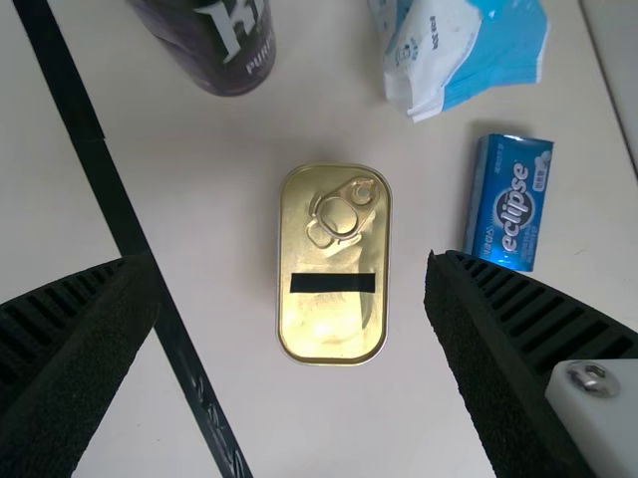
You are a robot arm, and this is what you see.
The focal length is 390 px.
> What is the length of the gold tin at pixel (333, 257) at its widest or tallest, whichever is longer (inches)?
3.7
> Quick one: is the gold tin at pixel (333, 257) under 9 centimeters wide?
Yes.
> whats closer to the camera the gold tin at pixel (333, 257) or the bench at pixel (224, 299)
gold tin
